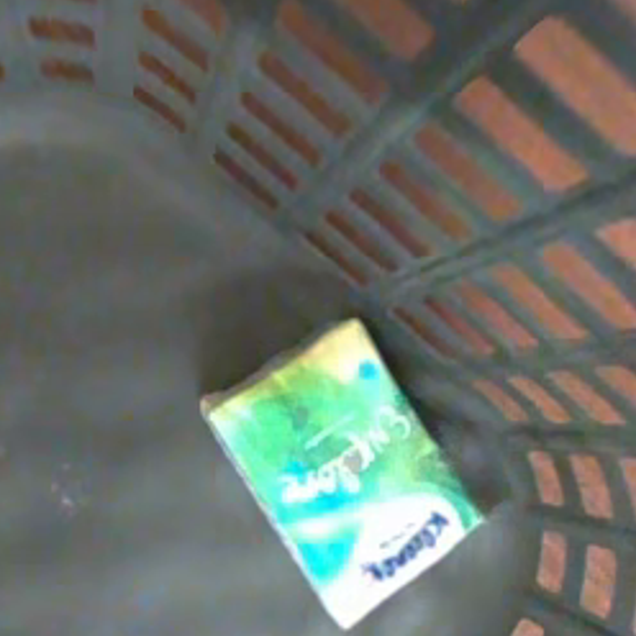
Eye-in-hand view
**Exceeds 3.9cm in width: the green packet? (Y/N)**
Y

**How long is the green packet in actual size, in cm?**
about 7.6cm

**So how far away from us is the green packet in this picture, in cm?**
about 24.2cm

